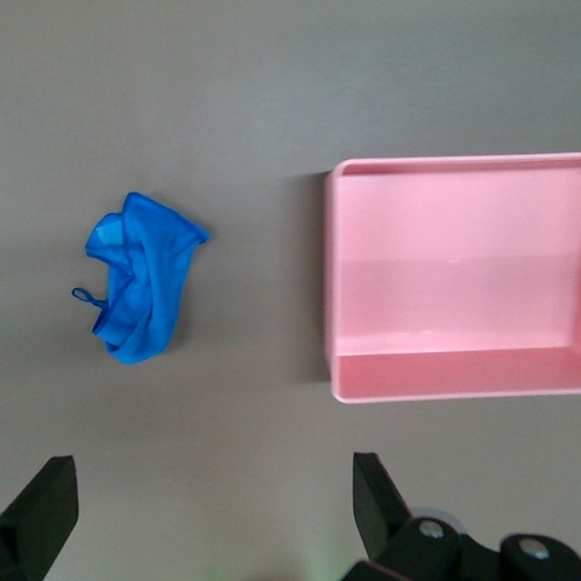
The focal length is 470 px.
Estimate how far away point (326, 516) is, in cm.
62.9
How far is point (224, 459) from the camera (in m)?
0.61
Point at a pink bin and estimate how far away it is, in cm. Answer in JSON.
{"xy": [478, 277], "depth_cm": 54.4}
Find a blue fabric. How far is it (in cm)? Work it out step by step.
Position in the image: (144, 242)
Endpoints: (106, 348), (161, 204)
Size in pixels = √((161 − 106)² + (348 − 204)²) = 154 px
Real size ≈ 17.5 cm
Distance from the camera = focal length × real size ÷ size in pixels = 470 × 17.5 ÷ 154 = 53.4 cm
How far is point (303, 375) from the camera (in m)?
0.58
